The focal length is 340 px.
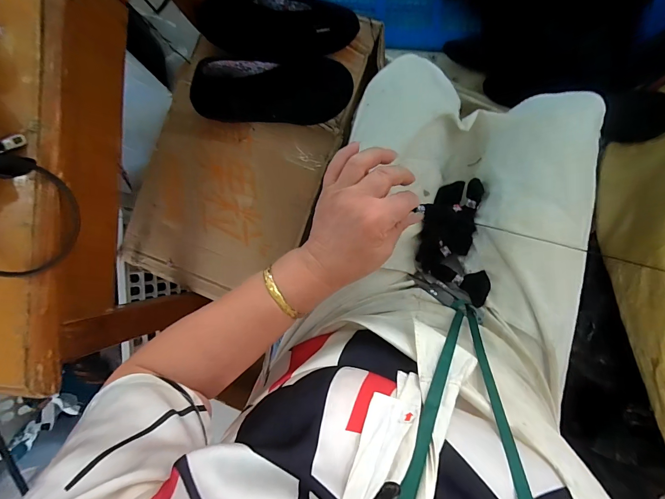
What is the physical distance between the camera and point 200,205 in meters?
0.59

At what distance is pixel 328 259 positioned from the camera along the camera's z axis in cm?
31.0

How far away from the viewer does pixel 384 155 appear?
314mm

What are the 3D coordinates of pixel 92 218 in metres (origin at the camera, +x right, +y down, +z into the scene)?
(-0.267, -0.035, 0.386)

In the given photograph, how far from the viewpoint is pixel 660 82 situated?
67.4 centimetres

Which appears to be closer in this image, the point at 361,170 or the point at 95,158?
the point at 361,170

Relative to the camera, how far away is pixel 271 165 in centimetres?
58.3

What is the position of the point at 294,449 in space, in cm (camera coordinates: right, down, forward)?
(-2.0, 10.6, 18.1)

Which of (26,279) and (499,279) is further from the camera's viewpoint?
(499,279)

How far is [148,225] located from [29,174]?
29.3cm

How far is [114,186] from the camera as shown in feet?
1.42

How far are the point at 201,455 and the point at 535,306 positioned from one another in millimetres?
371

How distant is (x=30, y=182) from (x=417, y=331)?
39.1 centimetres

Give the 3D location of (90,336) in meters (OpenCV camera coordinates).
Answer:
(-0.289, 0.104, 0.414)

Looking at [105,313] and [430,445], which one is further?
[105,313]

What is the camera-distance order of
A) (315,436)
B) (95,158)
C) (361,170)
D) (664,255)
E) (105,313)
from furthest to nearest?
(664,255)
(105,313)
(95,158)
(361,170)
(315,436)

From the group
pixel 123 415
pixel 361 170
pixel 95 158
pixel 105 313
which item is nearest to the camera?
pixel 123 415

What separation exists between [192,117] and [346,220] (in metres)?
0.45

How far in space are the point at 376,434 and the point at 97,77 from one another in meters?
0.46

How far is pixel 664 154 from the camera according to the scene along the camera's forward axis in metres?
0.64

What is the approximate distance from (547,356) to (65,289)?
20.91 inches

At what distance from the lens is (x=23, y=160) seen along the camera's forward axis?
0.31m

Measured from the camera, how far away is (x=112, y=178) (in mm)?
428
